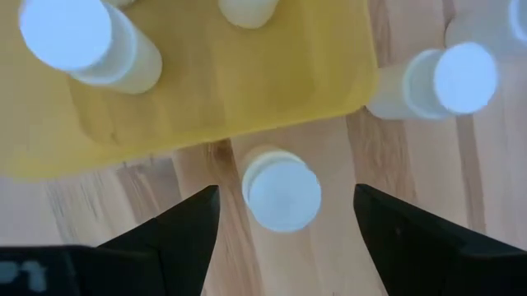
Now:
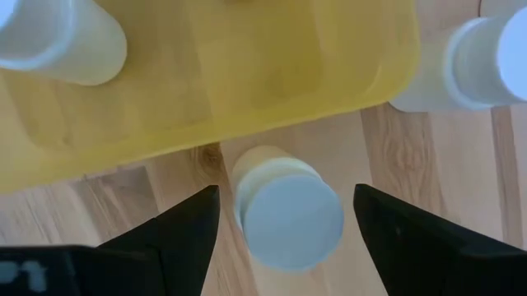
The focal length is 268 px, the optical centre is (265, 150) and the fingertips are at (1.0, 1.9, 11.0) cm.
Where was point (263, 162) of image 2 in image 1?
[264, 154]
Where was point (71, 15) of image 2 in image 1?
[134, 44]
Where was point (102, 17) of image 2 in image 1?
[146, 44]
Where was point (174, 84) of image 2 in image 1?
[197, 93]
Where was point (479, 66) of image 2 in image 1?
[424, 87]
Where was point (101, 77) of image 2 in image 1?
[143, 88]
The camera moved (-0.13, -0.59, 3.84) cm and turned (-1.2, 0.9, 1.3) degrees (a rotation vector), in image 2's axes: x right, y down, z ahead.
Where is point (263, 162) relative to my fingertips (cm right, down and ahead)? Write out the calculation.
Same point in image 1: (264, 154)
Lens distortion: small
Without the rotation = (264, 154) rotated by (1.2, -0.9, -1.3) degrees = (260, 148)
Disparity in y = 148 − 162 = -14 px
Pixels from centre = 148 − 150 = -2 px
Depth = (focal length × move down − pixels from centre × move ahead) ÷ disparity = (268 × (-0.59) − (-2) × 3.84) ÷ (-14) = (-158.12 − (-7.68)) ÷ (-14) = -150.44 ÷ (-14) = 10.7 cm
Right of the camera = (x − centre x) × depth ÷ focal length = (263 − 265) × 10.7 ÷ 268 = -0.1 cm
Down from the camera = (y − centre y) × depth ÷ focal length = (162 − 150) × 10.7 ÷ 268 = 0.5 cm
From the fingertips = (right, down, depth) − fingertips = (-0.1, 0.5, 10.7) − (1.0, 1.9, 11.0) = (-1.1, -1.4, -0.3) cm
Between the fingers? maybe
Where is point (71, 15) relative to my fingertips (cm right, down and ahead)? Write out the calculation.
Same point in image 1: (134, 44)
Lens distortion: small
Without the rotation = (134, 44) rotated by (1.2, -0.9, -1.3) degrees = (125, 40)
Disparity in x = 125 − 71 = 54 px
Pixels from centre = 125 − 265 = -140 px
Depth = (focal length × move right − pixels from centre × move ahead) ÷ disparity = (268 × (-0.13) − (-140) × 3.84) ÷ 54 = (-34.84 − (-537.6)) ÷ 54 = 502.76 ÷ 54 = 9.3 cm
Right of the camera ≈ -6.9 cm
Down from the camera ≈ -4.8 cm
From the fingertips = (right, down, depth) − fingertips = (-6.9, -4.8, 9.3) − (1.0, 1.9, 11.0) = (-7.9, -6.7, -1.7) cm
Between the fingers? no
